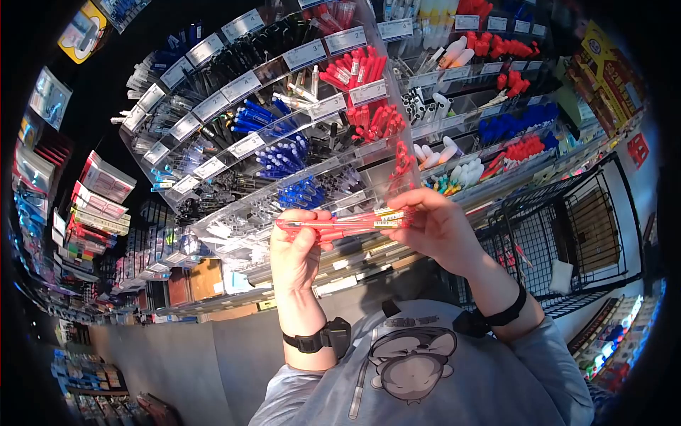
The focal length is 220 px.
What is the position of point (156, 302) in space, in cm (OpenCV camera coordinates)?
(-131.3, 60.9, 102.6)

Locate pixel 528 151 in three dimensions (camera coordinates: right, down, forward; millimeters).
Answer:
(526, -182, 425)

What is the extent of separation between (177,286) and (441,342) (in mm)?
1241

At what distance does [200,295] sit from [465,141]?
1.292 m

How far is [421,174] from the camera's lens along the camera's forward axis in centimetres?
45.3

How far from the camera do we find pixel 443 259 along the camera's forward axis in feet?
0.690

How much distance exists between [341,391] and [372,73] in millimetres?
476

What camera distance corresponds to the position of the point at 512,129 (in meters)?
0.365

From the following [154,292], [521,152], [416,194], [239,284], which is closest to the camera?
[416,194]

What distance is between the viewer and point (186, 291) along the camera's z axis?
890 millimetres

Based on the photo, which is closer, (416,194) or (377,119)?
(416,194)

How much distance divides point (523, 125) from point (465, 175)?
0.752 ft

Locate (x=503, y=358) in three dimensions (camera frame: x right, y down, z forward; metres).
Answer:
(0.212, 0.187, 0.180)

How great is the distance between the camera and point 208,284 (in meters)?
0.917

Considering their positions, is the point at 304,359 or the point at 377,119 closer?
the point at 304,359

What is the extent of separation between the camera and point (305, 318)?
0.969ft

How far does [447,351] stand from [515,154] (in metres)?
0.518

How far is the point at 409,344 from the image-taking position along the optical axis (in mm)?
308

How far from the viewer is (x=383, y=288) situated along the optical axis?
1363 millimetres

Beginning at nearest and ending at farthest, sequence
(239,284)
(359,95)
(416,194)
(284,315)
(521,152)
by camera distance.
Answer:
(416,194) < (284,315) < (359,95) < (521,152) < (239,284)

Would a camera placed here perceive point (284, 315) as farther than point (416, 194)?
Yes

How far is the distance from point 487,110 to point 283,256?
1.624 ft

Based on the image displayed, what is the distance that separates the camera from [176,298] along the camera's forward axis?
0.885 meters
